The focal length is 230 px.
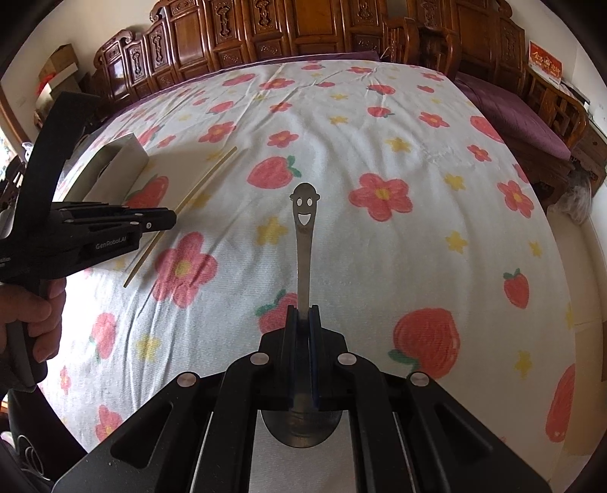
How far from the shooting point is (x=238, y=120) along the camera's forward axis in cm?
28.8

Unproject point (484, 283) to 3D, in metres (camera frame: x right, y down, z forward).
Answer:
(0.138, 0.021, 0.137)

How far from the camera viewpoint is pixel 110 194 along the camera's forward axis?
221mm

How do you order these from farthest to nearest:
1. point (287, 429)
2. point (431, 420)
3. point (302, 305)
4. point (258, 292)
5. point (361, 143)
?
point (361, 143)
point (258, 292)
point (302, 305)
point (287, 429)
point (431, 420)

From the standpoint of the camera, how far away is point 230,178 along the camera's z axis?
0.730ft

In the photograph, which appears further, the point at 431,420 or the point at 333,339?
the point at 333,339

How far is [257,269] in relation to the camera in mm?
168

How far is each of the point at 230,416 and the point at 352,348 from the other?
0.322ft

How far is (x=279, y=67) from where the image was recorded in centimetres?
41.5

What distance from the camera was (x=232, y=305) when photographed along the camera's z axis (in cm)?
15.7

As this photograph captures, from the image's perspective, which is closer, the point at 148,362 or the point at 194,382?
the point at 194,382

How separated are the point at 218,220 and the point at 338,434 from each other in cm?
18.9

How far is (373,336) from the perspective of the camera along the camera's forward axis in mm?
135

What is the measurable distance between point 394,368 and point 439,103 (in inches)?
15.24

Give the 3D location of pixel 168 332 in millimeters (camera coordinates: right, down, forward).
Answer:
(-103, 59, 151)

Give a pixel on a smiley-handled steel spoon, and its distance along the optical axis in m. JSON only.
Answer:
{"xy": [304, 228], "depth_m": 0.144}

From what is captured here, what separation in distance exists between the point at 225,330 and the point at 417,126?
0.306 meters

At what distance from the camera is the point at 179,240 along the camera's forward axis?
0.632 feet
